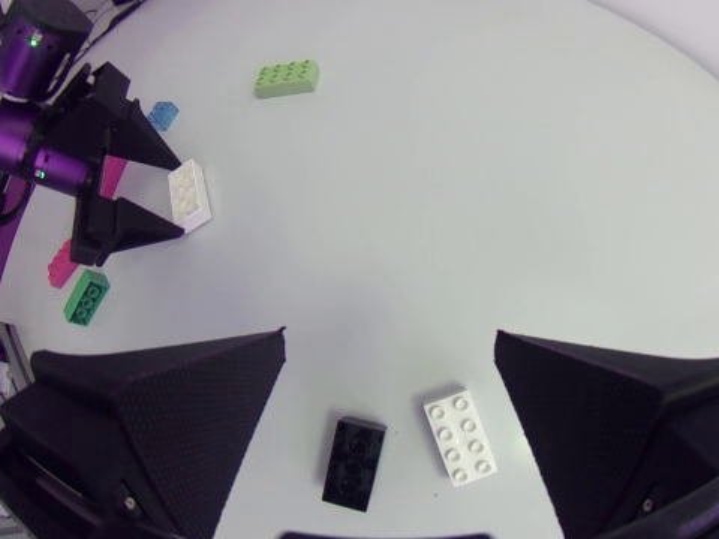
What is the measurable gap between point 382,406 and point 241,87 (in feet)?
1.163

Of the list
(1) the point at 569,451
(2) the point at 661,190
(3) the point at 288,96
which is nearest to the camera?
(1) the point at 569,451

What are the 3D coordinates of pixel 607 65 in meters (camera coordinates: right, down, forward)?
(0.282, -0.237, 0.264)

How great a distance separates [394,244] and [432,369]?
3.74 inches

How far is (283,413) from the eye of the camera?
236mm

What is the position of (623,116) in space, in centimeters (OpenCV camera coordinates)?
(26.8, -15.7, 24.5)

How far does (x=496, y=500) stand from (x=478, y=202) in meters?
0.229

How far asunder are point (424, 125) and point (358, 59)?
0.392ft

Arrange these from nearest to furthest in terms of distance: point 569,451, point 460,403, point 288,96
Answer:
point 569,451 < point 460,403 < point 288,96

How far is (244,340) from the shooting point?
0.093 m

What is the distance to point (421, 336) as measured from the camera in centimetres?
23.3

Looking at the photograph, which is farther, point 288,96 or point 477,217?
point 288,96

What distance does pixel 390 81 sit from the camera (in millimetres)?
297

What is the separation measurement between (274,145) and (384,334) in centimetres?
19.8

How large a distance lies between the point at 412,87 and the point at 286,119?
0.413 ft

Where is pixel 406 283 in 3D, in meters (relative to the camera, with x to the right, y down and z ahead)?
(0.034, 0.010, 0.244)

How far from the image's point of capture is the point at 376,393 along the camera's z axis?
0.229m

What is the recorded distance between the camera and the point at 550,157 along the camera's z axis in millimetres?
249

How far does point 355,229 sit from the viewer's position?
262mm

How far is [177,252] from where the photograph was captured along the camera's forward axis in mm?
289

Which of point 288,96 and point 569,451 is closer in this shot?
point 569,451

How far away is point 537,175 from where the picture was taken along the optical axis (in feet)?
0.810
